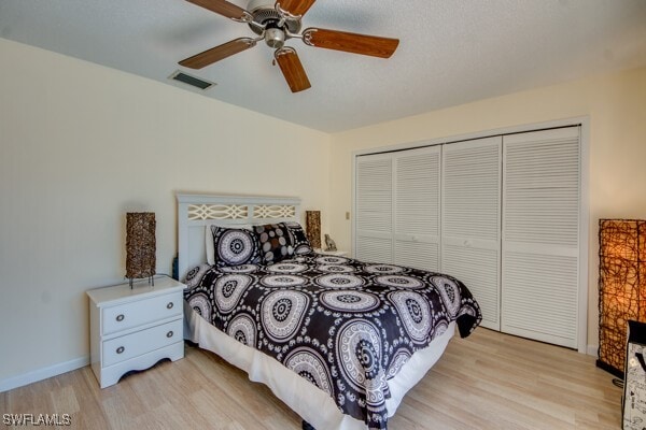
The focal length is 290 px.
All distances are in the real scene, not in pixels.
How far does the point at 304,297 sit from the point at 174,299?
1.19m

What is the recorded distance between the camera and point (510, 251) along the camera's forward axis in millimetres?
2885

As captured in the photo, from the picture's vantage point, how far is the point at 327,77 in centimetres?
250

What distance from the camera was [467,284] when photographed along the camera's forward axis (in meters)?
3.18

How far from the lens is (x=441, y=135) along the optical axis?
3305 millimetres

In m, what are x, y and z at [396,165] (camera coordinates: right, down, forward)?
(0.94, -0.64, 3.72)

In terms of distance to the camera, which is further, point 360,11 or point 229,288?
point 229,288

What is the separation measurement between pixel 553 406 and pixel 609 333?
90cm

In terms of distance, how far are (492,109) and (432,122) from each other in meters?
0.62

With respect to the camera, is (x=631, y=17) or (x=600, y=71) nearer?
(x=631, y=17)

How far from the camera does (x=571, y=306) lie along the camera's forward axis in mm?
2580

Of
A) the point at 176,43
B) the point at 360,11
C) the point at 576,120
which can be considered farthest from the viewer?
the point at 576,120

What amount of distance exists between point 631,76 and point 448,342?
261 cm

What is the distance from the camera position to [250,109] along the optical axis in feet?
10.9

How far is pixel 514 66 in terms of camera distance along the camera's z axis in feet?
7.48

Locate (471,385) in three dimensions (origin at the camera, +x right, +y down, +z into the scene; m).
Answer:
(1.06, 1.22, 2.09)

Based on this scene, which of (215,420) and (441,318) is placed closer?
(215,420)

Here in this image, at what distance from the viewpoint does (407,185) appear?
363 centimetres

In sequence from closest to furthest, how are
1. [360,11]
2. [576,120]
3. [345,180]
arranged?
[360,11]
[576,120]
[345,180]

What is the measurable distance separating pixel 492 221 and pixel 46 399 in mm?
3865

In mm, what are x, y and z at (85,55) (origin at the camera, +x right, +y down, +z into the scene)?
(-1784, -1202, 2193)

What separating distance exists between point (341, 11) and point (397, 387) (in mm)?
2176

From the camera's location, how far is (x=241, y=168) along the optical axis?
331cm
